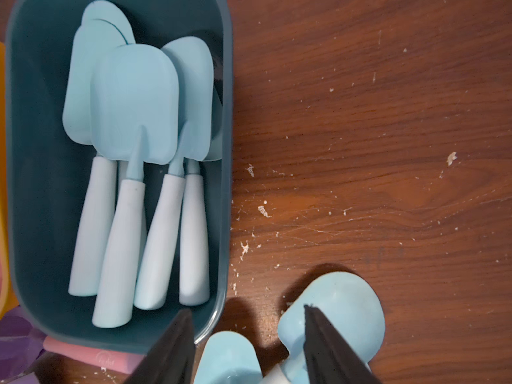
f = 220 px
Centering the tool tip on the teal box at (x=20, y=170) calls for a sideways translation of 7 inches to the left.
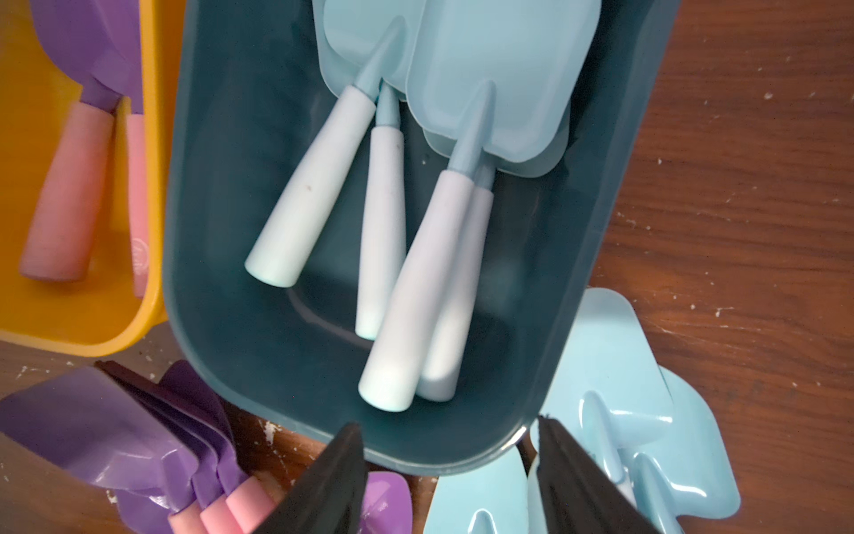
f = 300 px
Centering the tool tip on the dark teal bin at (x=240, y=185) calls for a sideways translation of 4 inches to the left.
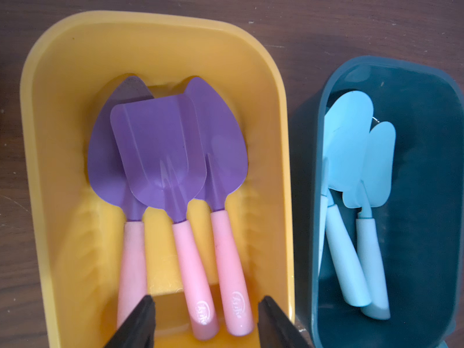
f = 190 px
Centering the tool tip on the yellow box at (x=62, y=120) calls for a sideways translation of 4 inches to the left.
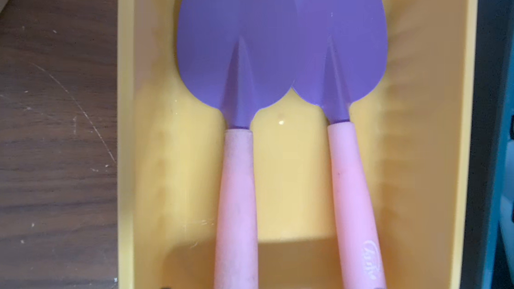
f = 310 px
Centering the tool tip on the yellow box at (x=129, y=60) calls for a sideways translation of 2 inches to the left.
